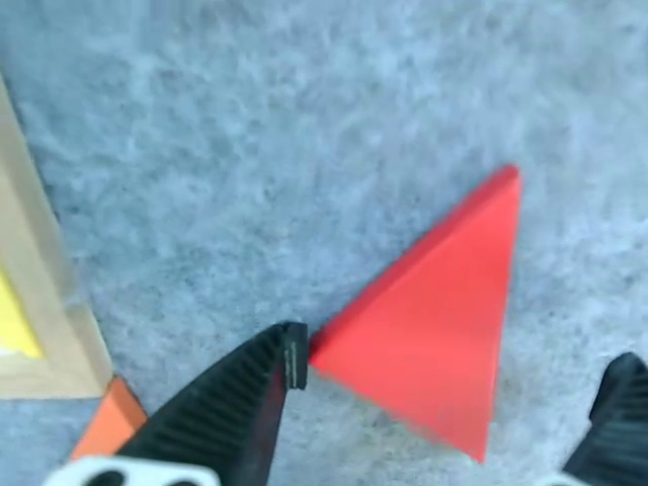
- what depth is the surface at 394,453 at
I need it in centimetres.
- The depth is 14.6 centimetres.
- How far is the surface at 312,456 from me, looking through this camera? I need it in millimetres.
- Close to 147 millimetres.
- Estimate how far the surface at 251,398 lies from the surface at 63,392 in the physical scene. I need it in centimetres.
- About 6.1 centimetres apart.
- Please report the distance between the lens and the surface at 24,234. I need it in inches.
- Looks like 3.7 inches.
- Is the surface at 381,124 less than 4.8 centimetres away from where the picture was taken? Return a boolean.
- False
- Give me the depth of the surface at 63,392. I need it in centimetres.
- Roughly 11.9 centimetres.
